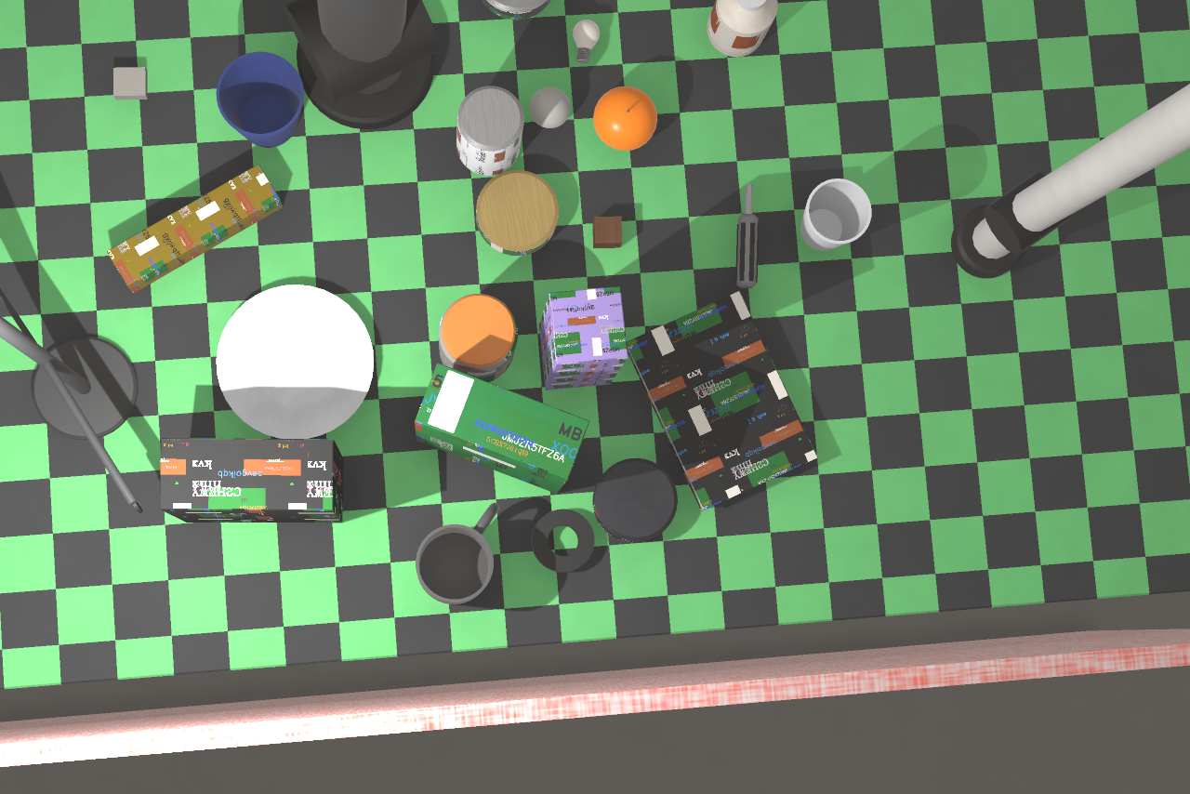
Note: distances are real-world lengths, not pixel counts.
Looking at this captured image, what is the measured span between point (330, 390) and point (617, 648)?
855mm

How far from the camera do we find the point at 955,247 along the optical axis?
2245mm

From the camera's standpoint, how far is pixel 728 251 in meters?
2.247

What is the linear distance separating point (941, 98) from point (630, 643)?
3.170ft

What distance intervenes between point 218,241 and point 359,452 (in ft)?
0.852

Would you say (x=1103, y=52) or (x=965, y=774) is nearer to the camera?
(x=1103, y=52)

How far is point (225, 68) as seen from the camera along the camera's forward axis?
2.126 meters

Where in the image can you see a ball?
(549, 107)

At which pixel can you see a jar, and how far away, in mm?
(478, 337), 2090 mm

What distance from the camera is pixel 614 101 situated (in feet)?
7.208

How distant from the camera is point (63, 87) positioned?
87.20 inches

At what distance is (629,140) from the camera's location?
7.228 ft

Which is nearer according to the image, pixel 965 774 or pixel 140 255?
pixel 140 255

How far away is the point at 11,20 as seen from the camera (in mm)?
2219

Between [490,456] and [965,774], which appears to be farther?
[965,774]

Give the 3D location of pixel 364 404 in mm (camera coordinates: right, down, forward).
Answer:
(-236, 8, 2200)

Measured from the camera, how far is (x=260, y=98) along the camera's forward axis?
2.225 m

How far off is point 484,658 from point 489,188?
90.3 cm

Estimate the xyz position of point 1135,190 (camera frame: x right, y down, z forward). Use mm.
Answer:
(577, -221, 2287)
